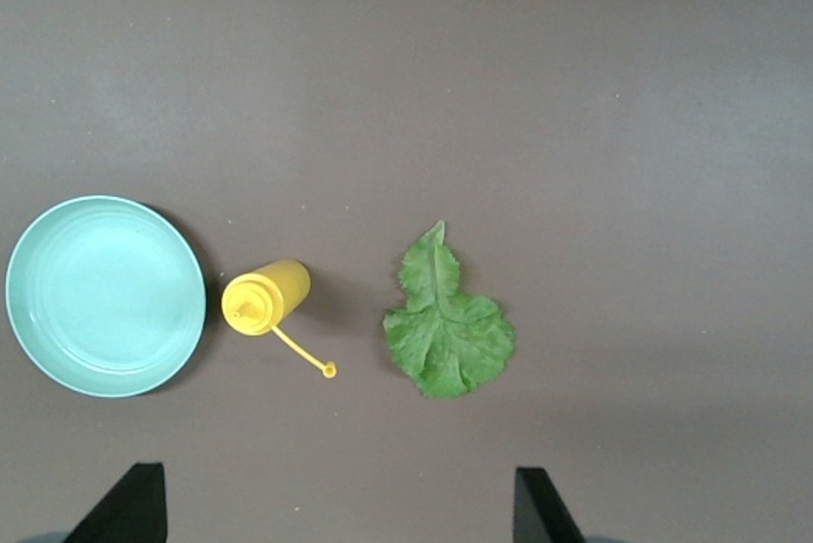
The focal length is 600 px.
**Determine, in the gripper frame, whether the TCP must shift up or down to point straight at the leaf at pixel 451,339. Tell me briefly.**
Move the gripper down.

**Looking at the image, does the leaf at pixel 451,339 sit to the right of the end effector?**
yes

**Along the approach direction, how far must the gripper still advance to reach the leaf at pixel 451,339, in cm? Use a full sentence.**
Along the tool axis, the leaf at pixel 451,339 sits beyond the tool tip by 41.0 cm.

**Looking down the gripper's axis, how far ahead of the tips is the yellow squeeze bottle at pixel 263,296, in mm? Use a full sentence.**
The approach depth from the fingertips to the yellow squeeze bottle at pixel 263,296 is about 279 mm.

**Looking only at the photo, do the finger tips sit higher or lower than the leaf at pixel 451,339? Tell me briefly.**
In the photo, the finger tips appear lower than the leaf at pixel 451,339.

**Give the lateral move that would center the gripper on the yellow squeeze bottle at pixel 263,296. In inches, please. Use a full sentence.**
The side-to-side move that centers the gripper on the yellow squeeze bottle at pixel 263,296 is 3.0 in left.

